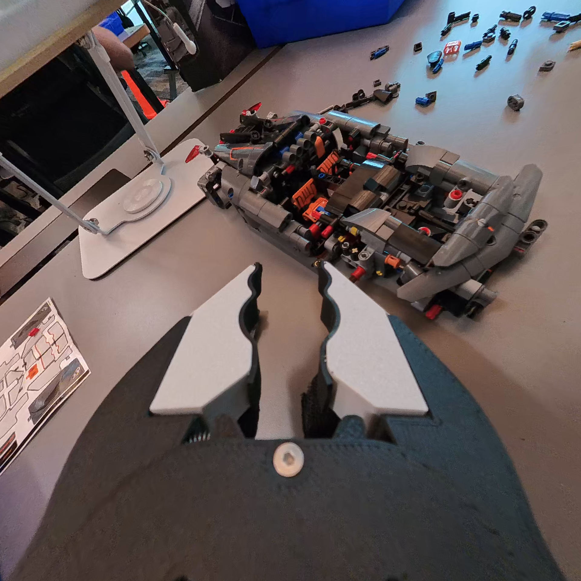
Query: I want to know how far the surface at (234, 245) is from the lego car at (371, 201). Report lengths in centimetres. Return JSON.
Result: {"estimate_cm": 13.8}
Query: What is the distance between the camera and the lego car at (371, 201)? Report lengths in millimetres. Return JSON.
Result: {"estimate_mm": 161}
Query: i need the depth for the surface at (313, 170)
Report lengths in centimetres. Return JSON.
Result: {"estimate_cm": 19.7}
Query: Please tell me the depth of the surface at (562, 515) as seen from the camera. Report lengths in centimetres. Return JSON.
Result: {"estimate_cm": 10.1}
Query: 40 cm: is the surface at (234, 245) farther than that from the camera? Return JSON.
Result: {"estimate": false}
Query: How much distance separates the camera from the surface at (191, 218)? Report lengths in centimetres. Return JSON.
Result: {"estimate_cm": 29.0}
